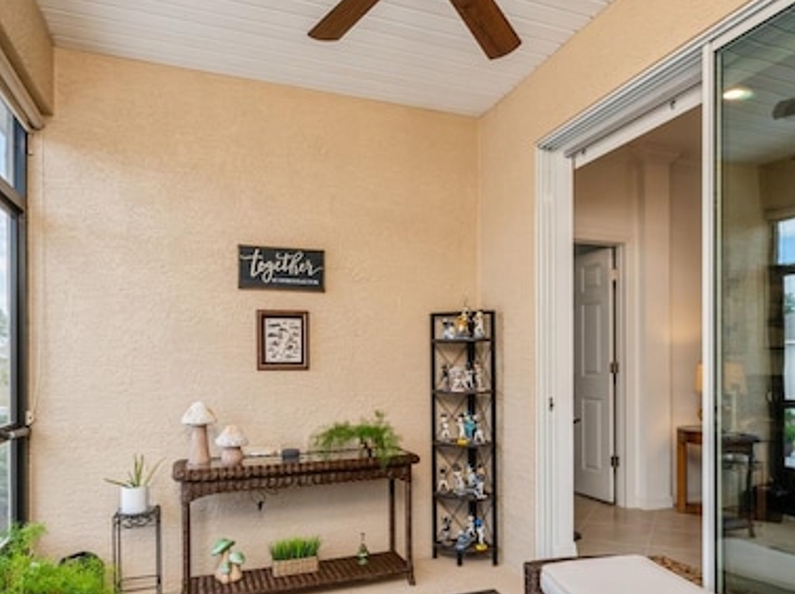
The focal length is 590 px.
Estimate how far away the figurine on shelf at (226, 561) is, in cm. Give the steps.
Opposite edges: (228, 538), (228, 584)
Real size ≈ 24.1 cm
Size in the image = 584 − 538 = 46 px
Distance from the camera = focal length × real size ÷ size in the image = 590 × 24.1 ÷ 46 = 309.1 cm
